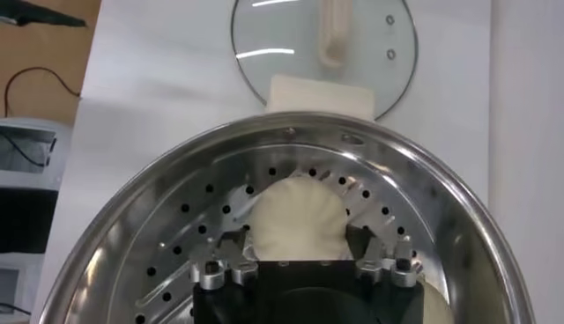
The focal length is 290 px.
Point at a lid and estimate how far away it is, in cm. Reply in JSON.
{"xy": [341, 41], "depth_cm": 36.9}
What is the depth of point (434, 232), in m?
0.233
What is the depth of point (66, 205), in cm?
35.8
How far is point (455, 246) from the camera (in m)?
0.222
